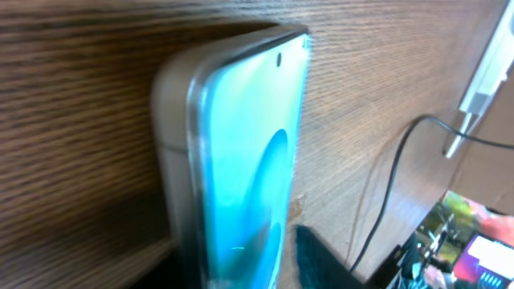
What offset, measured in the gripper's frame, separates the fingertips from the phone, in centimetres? 0.9 centimeters to the left, then 2.7 centimeters up, then 1.8 centimeters back
